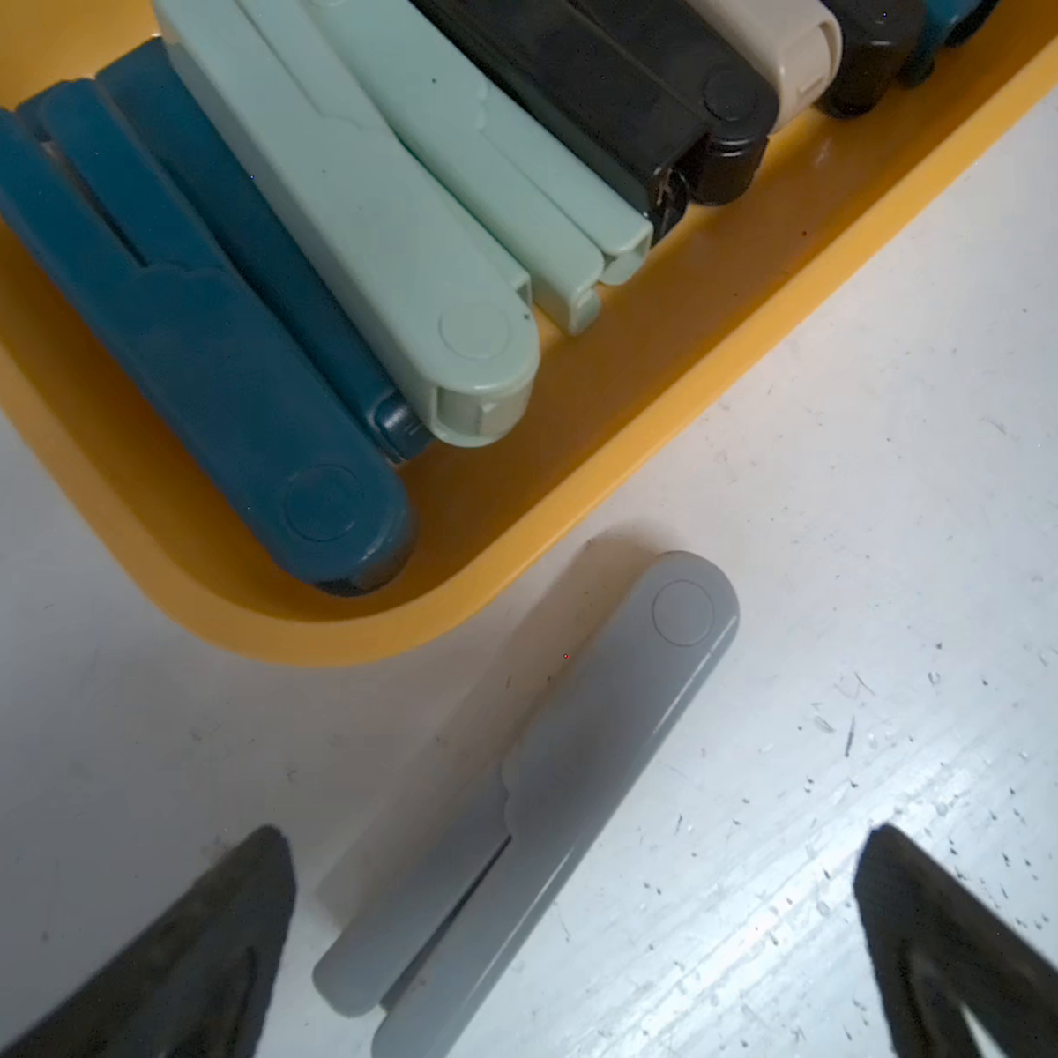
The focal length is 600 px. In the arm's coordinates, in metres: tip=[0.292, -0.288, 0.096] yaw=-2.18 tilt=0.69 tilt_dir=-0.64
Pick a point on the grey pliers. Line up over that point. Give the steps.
Grey pliers: pixel (555, 778)
Spot straight below the gripper: (567, 781)
Offset right in the picture ~ -0.003 m
Offset up in the picture ~ 0.001 m
Picture right, in the arm's axes = (cos(yaw), sin(yaw)) = (cos(-2.18), sin(-2.18)) = (-0.572, -0.820)
Picture up, in the arm's axes = (-sin(yaw), cos(yaw)) = (0.820, -0.572)
Move = offset right * picture right + offset up * picture up = -0.003 * (-0.572, -0.820) + 0.001 * (0.820, -0.572) = (0.003, 0.002) m
Target = tip + move = (0.292, -0.288) + (0.003, 0.002) = (0.295, -0.286) m
Length of the move = sqrt(0.003**2 + 0.002**2) = 0.004 m
Lined up before moving (within 0.02 m)? 0.004 < 0.02, so yes
